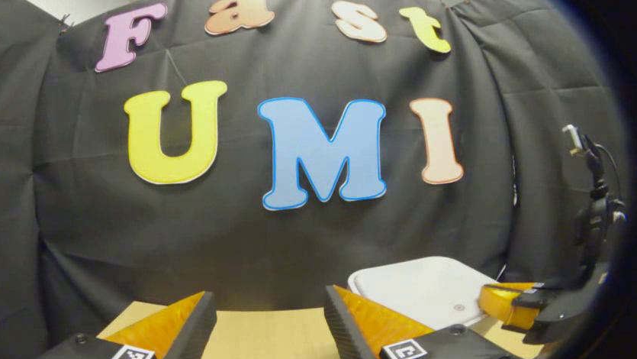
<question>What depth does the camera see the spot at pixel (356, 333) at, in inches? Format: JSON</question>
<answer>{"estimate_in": 3.4}</answer>
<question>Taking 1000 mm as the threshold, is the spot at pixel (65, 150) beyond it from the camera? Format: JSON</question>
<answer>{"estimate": false}</answer>
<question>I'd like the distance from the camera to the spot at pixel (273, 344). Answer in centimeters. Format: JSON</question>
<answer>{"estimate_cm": 44.4}</answer>
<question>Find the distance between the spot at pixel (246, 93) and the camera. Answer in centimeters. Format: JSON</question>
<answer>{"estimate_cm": 53.7}</answer>
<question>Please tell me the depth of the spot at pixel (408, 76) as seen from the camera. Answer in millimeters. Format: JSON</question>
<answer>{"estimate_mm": 584}</answer>
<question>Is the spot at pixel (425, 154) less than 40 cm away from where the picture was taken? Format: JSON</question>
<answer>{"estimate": false}</answer>
